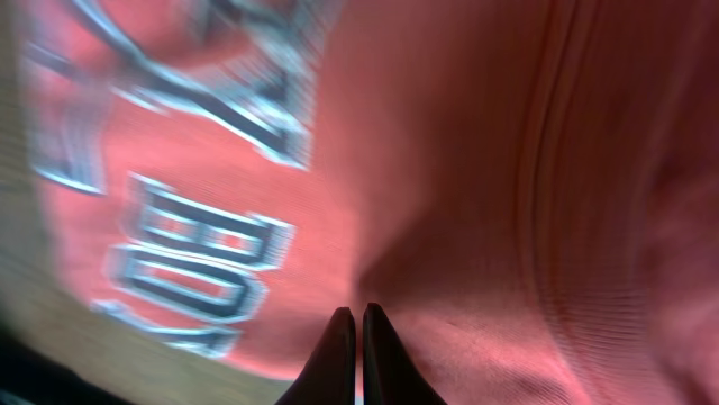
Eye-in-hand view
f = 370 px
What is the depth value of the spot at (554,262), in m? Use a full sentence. The spot at (554,262) lies at roughly 0.124 m from the camera.
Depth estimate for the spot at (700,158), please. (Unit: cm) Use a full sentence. The distance between the lens and the spot at (700,158) is 9.9 cm.
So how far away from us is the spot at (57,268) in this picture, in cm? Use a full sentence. The spot at (57,268) is at a depth of 24.9 cm.
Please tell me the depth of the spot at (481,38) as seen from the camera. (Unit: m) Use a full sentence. The spot at (481,38) is at a depth of 0.103 m.
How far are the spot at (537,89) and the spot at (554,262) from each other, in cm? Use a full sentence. As the crow flies, the spot at (537,89) to the spot at (554,262) is 5.9 cm.
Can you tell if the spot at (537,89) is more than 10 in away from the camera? no
